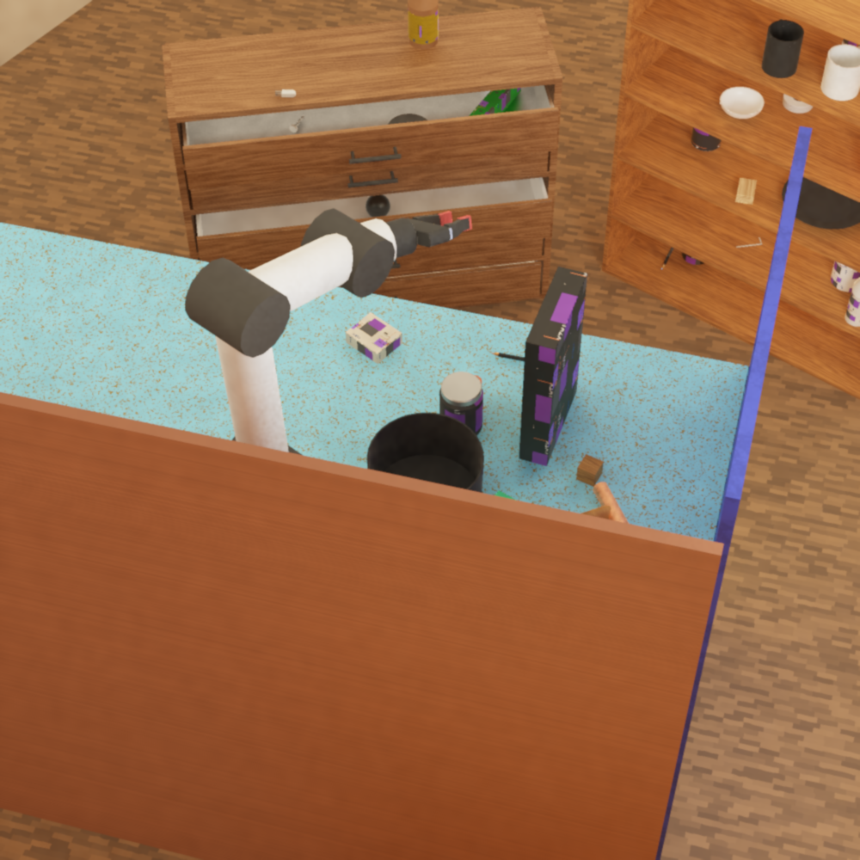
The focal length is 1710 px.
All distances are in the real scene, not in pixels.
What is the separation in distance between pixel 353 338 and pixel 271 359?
60.4 cm

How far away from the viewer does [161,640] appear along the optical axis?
2.822 m

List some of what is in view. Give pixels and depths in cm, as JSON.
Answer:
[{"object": "block", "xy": [589, 470], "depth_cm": 299.6}, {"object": "jar", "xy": [463, 399], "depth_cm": 300.1}]

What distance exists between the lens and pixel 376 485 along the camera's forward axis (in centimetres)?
233.3

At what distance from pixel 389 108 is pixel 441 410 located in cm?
123.9

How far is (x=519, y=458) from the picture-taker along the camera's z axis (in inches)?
120.34

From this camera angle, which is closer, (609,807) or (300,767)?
(609,807)

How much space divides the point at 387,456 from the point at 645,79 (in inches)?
58.89

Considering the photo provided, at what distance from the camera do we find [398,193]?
14.013 feet

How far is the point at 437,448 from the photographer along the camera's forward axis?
304.3cm

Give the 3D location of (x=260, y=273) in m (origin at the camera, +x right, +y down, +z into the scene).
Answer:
(-0.254, -0.233, 2.562)

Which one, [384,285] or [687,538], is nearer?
[687,538]

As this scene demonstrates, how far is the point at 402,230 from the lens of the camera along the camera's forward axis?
284.4cm

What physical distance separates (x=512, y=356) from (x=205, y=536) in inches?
34.25

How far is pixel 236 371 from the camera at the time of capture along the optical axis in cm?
259.3

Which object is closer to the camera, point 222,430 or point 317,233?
point 317,233

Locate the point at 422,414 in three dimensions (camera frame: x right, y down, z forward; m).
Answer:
(-0.013, -0.028, 2.976)

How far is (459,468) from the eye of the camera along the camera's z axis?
304.0cm
